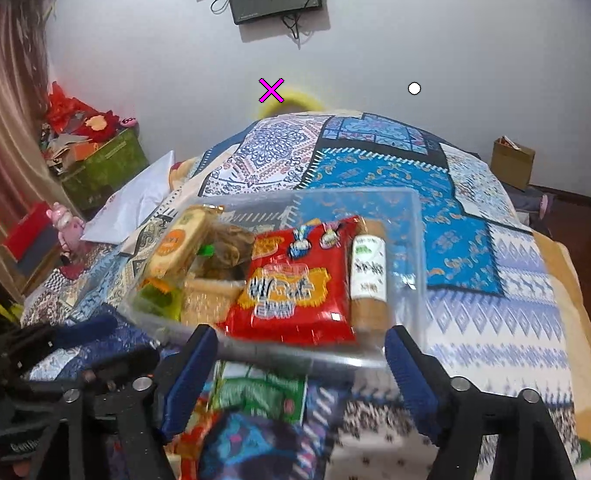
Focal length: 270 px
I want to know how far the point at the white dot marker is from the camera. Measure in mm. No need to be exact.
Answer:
1014 mm
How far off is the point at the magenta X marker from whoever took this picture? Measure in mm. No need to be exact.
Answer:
1167 mm
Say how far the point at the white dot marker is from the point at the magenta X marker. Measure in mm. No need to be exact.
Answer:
676 mm
